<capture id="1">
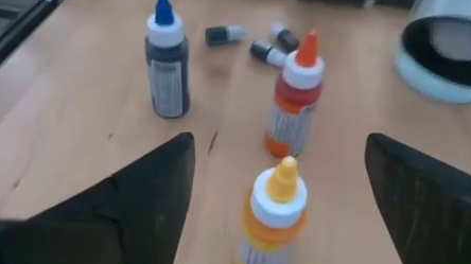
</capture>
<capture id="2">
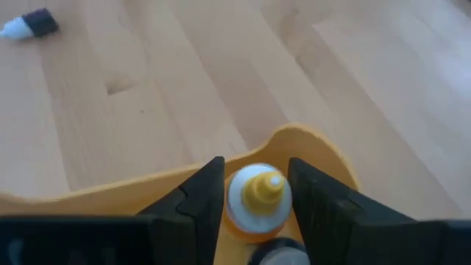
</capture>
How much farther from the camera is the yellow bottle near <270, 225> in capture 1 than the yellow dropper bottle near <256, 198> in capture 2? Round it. 8 centimeters
